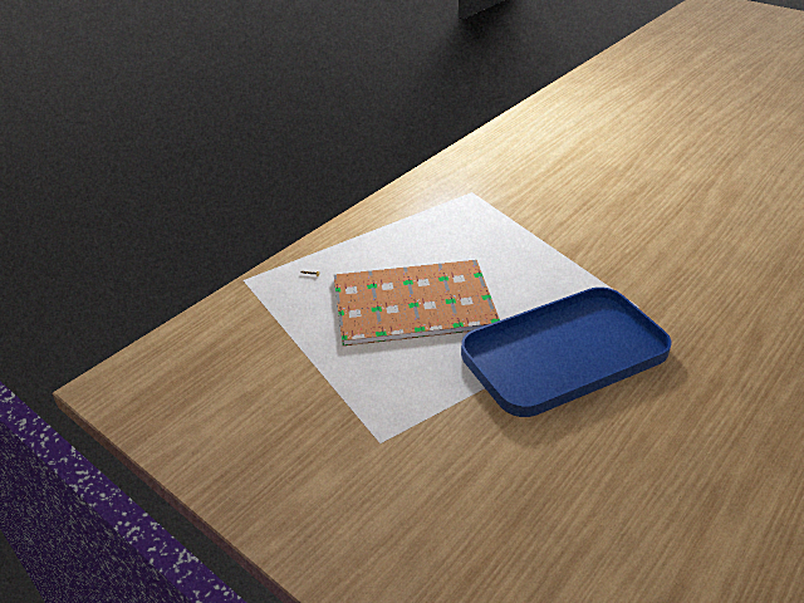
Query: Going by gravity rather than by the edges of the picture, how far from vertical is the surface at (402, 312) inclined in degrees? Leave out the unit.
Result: 90
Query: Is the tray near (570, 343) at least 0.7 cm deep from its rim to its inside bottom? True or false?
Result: true
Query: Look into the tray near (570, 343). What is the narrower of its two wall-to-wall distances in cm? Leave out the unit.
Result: 14.0
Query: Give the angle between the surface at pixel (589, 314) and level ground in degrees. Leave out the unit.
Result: 0
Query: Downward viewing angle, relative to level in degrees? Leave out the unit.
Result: 39
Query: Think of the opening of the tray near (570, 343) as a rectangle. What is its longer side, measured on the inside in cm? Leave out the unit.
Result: 23.9
